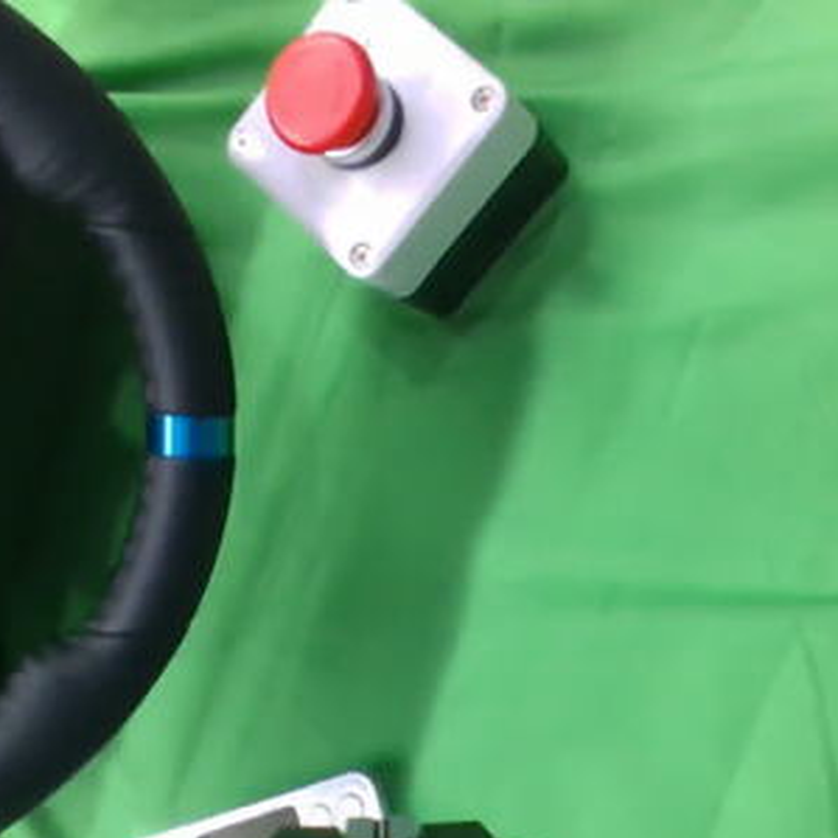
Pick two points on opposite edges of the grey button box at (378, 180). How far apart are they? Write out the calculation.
True size: about 7.1 cm
Opposite edges: (323, 247), (477, 62)
Apparent size = sqrt((477 - 323)^2 + (247 - 62)^2) = 241 px
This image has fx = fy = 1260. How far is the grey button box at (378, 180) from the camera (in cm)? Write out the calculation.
Distance = focal length * true size / apparent size = 1260 * 7.1 / 241 = 37.1 cm
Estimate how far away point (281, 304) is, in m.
0.473
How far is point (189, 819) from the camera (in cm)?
47.1
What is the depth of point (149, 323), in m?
0.377
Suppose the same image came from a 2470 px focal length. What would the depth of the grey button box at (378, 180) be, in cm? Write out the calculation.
Distance = focal length * true size / apparent size = 2470 * 7.1 / 241 = 72.8 cm
